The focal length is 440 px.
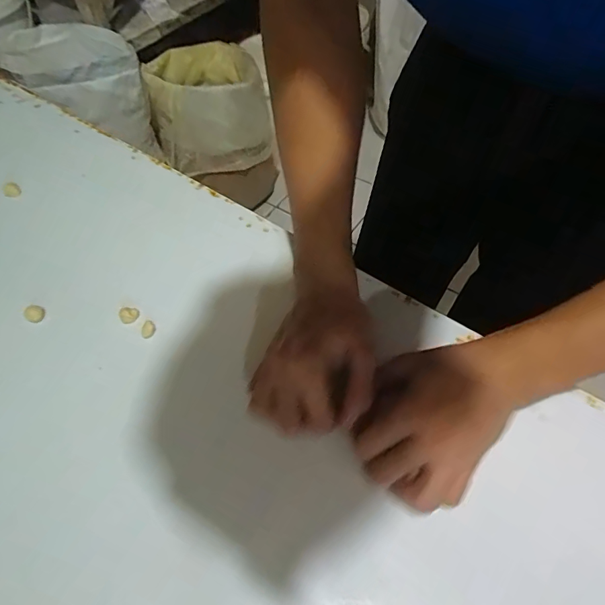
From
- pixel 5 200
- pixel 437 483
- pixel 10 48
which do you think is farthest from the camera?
pixel 10 48

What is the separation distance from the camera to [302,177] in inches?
15.00

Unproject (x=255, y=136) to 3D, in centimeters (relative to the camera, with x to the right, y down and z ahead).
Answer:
(-14.9, -53.1, 139.6)

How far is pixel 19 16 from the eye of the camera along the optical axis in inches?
47.91

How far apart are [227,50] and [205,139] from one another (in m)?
0.39

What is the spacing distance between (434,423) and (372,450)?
0.161 ft

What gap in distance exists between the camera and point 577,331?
1.081 ft

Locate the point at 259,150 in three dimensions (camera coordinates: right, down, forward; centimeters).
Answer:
(-13.8, -49.4, 141.8)

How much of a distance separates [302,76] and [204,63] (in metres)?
1.33

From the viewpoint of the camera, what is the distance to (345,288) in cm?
37.5

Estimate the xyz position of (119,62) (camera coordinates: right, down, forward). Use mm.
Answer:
(-433, -570, 1037)

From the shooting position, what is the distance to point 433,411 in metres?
0.32

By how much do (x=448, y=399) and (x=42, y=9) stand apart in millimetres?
1842

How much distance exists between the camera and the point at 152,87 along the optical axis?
4.077 ft

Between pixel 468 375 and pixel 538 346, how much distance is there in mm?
60

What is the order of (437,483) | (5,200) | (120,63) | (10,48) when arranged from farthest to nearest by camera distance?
(10,48), (120,63), (5,200), (437,483)

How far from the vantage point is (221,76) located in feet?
5.00

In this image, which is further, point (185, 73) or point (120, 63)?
point (185, 73)

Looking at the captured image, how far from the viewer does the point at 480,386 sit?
0.32 metres

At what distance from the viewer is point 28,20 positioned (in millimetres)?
1230

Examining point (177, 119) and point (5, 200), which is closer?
point (5, 200)

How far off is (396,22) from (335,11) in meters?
0.41

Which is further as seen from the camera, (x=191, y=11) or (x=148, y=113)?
(x=191, y=11)
